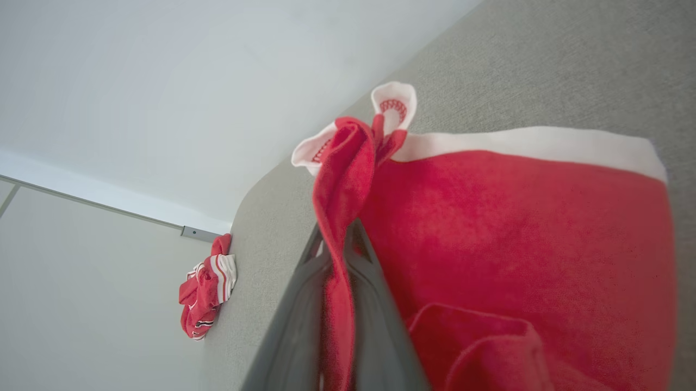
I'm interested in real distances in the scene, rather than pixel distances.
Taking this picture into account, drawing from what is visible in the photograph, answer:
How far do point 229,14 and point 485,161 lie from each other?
1.602 ft

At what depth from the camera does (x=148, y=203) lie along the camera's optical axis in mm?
1062

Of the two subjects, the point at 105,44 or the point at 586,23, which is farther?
the point at 105,44

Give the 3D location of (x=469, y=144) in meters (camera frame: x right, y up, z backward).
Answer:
(0.082, 0.050, -0.181)

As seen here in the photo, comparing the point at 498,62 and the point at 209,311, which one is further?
the point at 209,311

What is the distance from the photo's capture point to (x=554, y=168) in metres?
0.139

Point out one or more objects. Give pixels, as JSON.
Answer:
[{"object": "garment", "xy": [516, 227]}]

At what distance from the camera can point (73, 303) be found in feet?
2.763

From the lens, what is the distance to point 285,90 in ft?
1.803

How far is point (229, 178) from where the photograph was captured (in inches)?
34.58

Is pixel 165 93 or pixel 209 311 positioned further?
pixel 165 93

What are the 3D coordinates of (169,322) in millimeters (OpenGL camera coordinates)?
(-695, -408, -1001)

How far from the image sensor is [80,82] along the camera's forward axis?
1.890 feet

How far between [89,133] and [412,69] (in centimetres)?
94.0

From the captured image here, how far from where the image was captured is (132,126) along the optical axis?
27.37 inches

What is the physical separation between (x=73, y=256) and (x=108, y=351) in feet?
1.146

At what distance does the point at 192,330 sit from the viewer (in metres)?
0.491

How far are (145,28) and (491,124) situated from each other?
1.997ft
